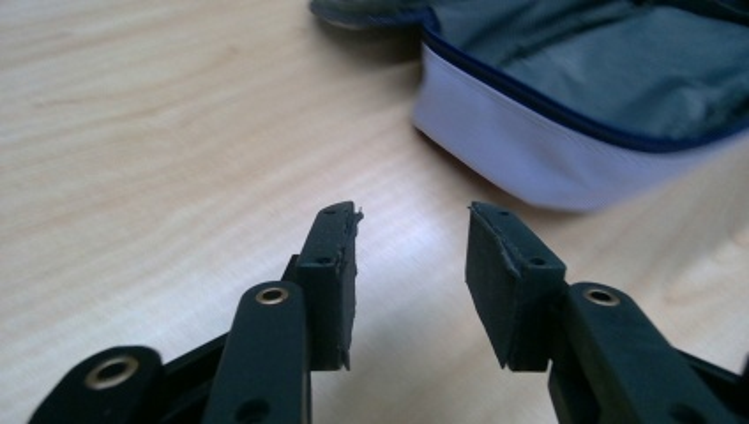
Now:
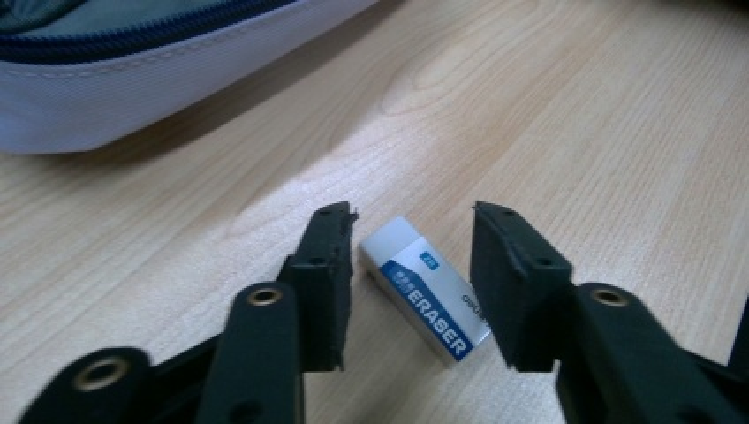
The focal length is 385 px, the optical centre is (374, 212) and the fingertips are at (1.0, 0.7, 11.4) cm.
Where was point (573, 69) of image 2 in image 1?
out of view
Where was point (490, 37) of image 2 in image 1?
out of view
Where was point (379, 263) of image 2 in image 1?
out of view
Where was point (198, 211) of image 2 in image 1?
[634, 272]
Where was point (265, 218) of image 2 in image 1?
[695, 291]
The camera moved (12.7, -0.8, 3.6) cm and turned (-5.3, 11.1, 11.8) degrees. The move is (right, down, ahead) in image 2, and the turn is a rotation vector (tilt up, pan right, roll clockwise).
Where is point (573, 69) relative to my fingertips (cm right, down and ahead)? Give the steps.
Match in image 1: out of view, so can't triangulate
Depth ≈ 17.9 cm
Right of the camera = (x - centre x) × depth / focal length = (573 - 374) × 17.9 / 385 = 9.3 cm
Down from the camera = (y - centre y) × depth / focal length = (69 - 212) × 17.9 / 385 = -6.6 cm
From the fingertips = (right, down, depth) - fingertips = (9.3, -6.6, 17.9) - (1.0, 0.7, 11.4) = (8.3, -7.3, 6.5) cm
Between the fingers? no
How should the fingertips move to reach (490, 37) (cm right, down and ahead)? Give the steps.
Match in image 1: out of view, so can't triangulate
Depth ≈ 18.6 cm
Right of the camera = (x - centre x) × depth / focal length = (490 - 374) × 18.6 / 385 = 5.6 cm
Down from the camera = (y - centre y) × depth / focal length = (37 - 212) × 18.6 / 385 = -8.5 cm
From the fingertips = (right, down, depth) - fingertips = (5.6, -8.5, 18.6) - (1.0, 0.7, 11.4) = (4.6, -9.2, 7.2) cm
Between the fingers? no
